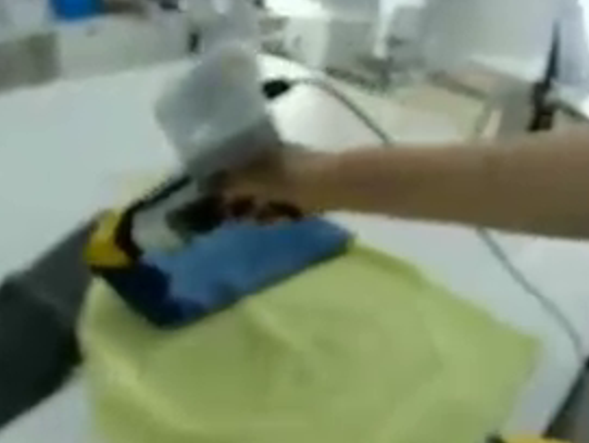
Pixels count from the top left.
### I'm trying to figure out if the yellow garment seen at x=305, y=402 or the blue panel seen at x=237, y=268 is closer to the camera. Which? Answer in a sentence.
Depth-wise, of the yellow garment seen at x=305, y=402 and the blue panel seen at x=237, y=268, the nearer is the yellow garment.

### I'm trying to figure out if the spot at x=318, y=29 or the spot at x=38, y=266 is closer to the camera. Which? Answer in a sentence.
Depth-wise, of the spot at x=318, y=29 and the spot at x=38, y=266, the nearer is the spot at x=38, y=266.

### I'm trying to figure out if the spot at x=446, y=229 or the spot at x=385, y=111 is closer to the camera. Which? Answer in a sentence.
Depth-wise, of the spot at x=446, y=229 and the spot at x=385, y=111, the nearer is the spot at x=446, y=229.

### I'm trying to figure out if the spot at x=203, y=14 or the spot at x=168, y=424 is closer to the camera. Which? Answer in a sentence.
Depth-wise, of the spot at x=203, y=14 and the spot at x=168, y=424, the nearer is the spot at x=168, y=424.

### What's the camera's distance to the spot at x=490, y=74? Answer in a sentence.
The depth of the spot at x=490, y=74 is 90.0 in.

